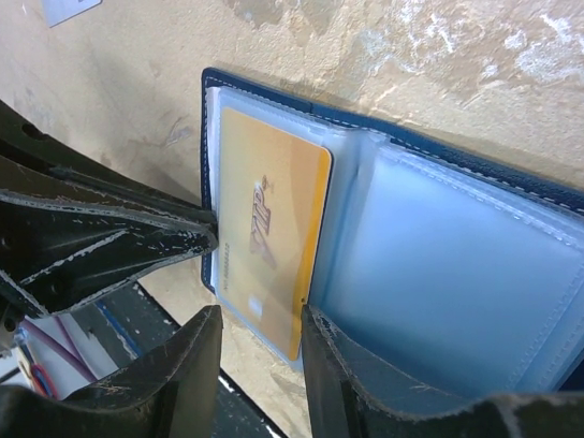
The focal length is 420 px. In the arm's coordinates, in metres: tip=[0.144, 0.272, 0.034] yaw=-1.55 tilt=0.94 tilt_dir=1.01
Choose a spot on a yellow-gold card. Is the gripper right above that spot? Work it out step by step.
Yellow-gold card: pixel (274, 172)
Spot straight below the gripper: (284, 303)
Offset right in the image ≈ -0.003 m
Offset up in the image ≈ 0.048 m
Image right, in the arm's axes = (cos(yaw), sin(yaw)) = (cos(-1.55), sin(-1.55)) = (0.021, -1.000)
Image up, in the arm's axes = (-sin(yaw), cos(yaw)) = (1.000, 0.021)
Move = offset right × image right + offset up × image up = -0.003 × (0.021, -1.000) + 0.048 × (1.000, 0.021) = (0.048, 0.004) m
Goal = tip + move = (0.144, 0.272) + (0.048, 0.004) = (0.192, 0.276) m
Distance to move = √(0.048² + 0.004²) = 0.048 m
Lined up (within 0.02 m)? 0.048 ≥ 0.02, so no
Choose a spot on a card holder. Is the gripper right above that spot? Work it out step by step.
Card holder: pixel (455, 258)
Spot straight below the gripper: (284, 303)
Offset right in the image ≈ 0.059 m
Offset up in the image ≈ 0.037 m
Image right, in the arm's axes = (cos(yaw), sin(yaw)) = (cos(-1.55), sin(-1.55)) = (0.021, -1.000)
Image up, in the arm's axes = (-sin(yaw), cos(yaw)) = (1.000, 0.021)
Move = offset right × image right + offset up × image up = 0.059 × (0.021, -1.000) + 0.037 × (1.000, 0.021) = (0.038, -0.058) m
Goal = tip + move = (0.144, 0.272) + (0.038, -0.058) = (0.182, 0.214) m
Distance to move = √(0.038² + (-0.058)²) = 0.069 m
Lined up (within 0.02 m)? 0.069 ≥ 0.02, so no
